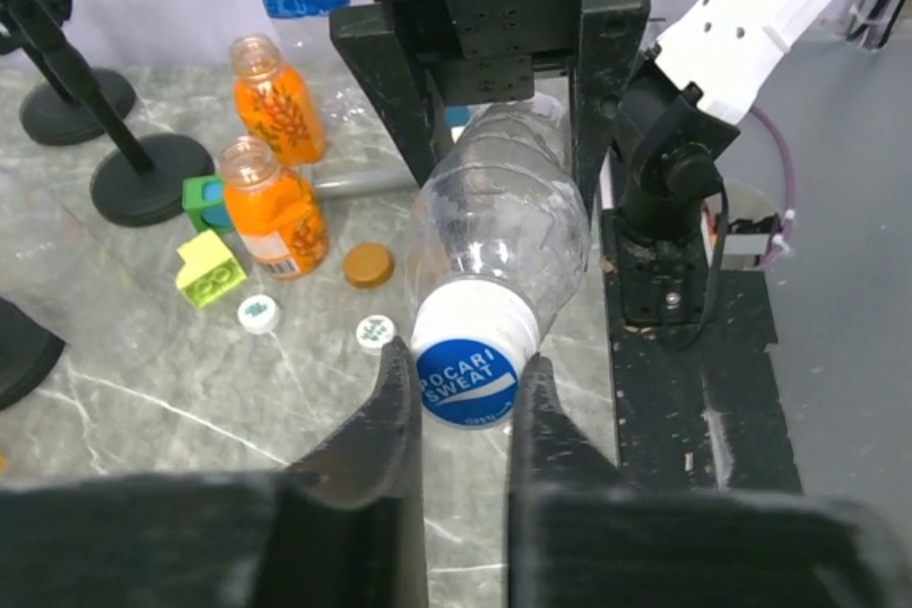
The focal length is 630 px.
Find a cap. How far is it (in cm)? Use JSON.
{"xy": [258, 312], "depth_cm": 49.2}
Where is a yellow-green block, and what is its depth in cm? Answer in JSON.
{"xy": [212, 272], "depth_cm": 49.9}
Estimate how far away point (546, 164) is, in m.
0.201
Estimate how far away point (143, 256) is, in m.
0.539
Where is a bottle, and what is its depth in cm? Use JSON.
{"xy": [500, 234], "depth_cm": 16.9}
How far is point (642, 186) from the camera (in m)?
0.432
